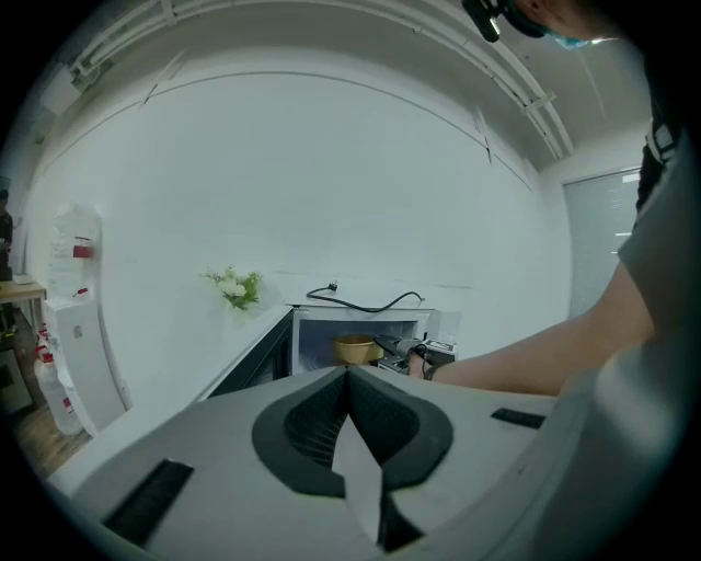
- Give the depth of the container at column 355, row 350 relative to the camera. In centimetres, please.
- I'd say 38.3 centimetres.
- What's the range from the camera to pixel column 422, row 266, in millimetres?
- Around 764 millimetres.
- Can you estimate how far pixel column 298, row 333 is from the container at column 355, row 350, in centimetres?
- I'd say 14.3 centimetres.
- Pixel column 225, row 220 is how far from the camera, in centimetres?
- It's roughly 55.7 centimetres from the lens.
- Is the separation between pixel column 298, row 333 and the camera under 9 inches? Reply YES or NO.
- NO
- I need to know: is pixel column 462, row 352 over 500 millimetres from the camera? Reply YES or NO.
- YES
